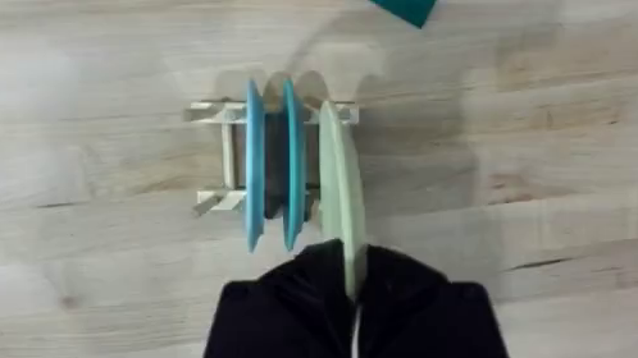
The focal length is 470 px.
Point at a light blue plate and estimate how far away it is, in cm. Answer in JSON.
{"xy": [255, 132], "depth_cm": 26.8}
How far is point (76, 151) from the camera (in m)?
0.370
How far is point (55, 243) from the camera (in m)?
0.386
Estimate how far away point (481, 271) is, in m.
0.407
